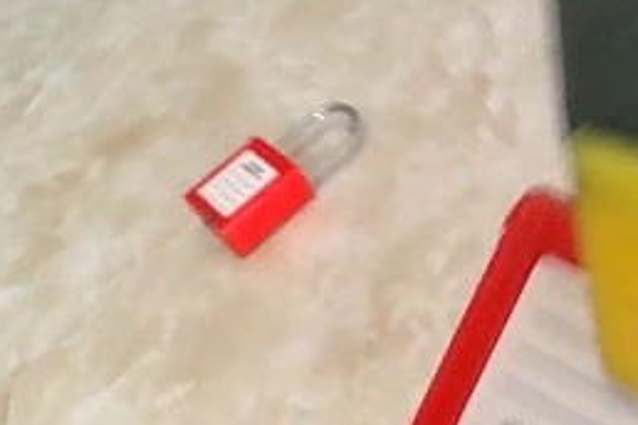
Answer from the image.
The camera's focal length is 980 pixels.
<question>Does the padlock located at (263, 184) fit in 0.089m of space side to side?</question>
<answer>yes</answer>
